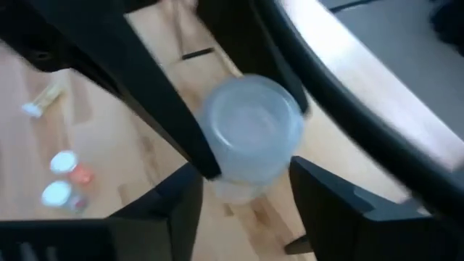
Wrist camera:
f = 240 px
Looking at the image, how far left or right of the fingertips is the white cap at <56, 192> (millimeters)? My estimate is 209 mm to the left.
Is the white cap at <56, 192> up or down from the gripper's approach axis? You'd move down.
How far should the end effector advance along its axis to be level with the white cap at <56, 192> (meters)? 0.127 m more.
